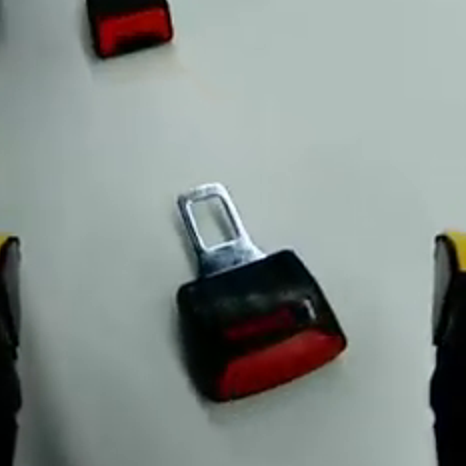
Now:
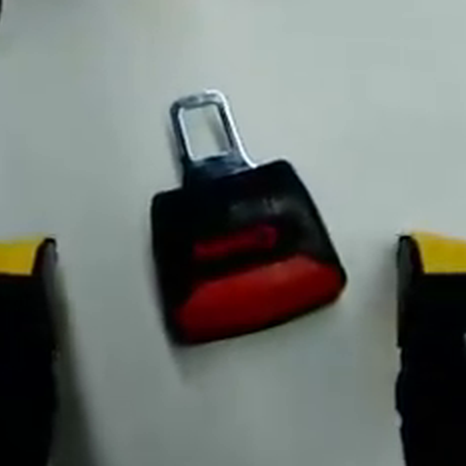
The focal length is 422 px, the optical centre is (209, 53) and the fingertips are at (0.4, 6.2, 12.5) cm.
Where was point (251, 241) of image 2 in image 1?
[271, 325]
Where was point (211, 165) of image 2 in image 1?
[222, 254]
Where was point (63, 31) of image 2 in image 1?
[52, 107]
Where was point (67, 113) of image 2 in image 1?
[67, 195]
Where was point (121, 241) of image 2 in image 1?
[140, 310]
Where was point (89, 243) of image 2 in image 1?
[109, 314]
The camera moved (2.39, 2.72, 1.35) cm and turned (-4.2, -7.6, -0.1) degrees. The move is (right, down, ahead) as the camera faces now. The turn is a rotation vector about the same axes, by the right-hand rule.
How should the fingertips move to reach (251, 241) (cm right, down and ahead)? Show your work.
In image 1: (271, 325)
Lens distortion: too large to triangulate
Depth: about 10.5 cm
Right of the camera: about 1.1 cm
Down from the camera: about 5.0 cm
Offset = (right, down, depth) - fingertips = (1.1, 5.0, 10.5) - (0.4, 6.2, 12.5) = (0.7, -1.2, -2.0) cm
Would closing now pinch that exact spot? maybe
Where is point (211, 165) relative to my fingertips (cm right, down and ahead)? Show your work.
In image 1: (222, 254)
Lens distortion: significant, but it mostly cancels in the depth
With the camera's turn undone = (222, 254) rotated by (4.2, 7.6, 0.1) degrees = (277, 220)
Parallax in x = 277 - 211 = 66 px
Pixels from centre = 277 - 209 = 68 px
Depth = (focal length * move right - pixels from centre * move ahead) / parallax = (422 * 2.39 - 68 * 1.35) / 66 = (1008.58 - 91.8) / 66 = 916.78 / 66 = 13.9 cm
Right of the camera = (x - centre x) * depth / focal length = (211 - 209) * 13.9 / 422 = 0.1 cm
Down from the camera = (y - centre y) * depth / focal length = (165 - 53) * 13.9 / 422 = 3.7 cm
Offset = (right, down, depth) - fingertips = (0.1, 3.7, 13.9) - (0.4, 6.2, 12.5) = (-0.3, -2.5, 1.4) cm
Would closing now pinch that exact spot? no
